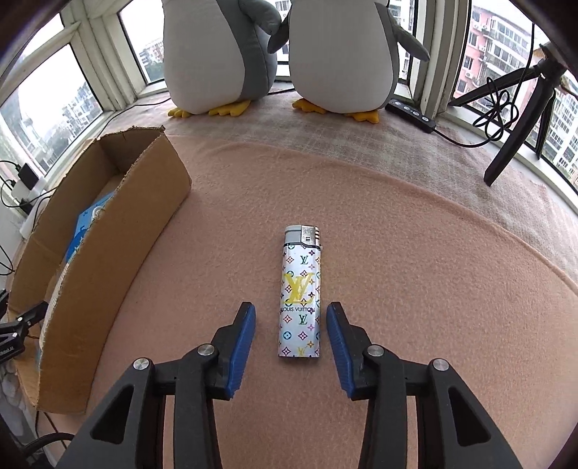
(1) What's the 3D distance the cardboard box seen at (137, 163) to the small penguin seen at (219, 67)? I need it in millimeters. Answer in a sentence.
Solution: The distance from the cardboard box seen at (137, 163) to the small penguin seen at (219, 67) is 181 mm.
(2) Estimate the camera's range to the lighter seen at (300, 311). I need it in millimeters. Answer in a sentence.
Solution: In this image, the depth of the lighter seen at (300, 311) is roughly 113 mm.
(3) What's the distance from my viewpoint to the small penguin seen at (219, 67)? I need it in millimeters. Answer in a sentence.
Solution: Seen from the camera, the small penguin seen at (219, 67) lies at a depth of 191 mm.
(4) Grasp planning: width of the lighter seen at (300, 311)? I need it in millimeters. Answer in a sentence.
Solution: A gripper closing on the lighter seen at (300, 311) needs an opening of about 21 mm.
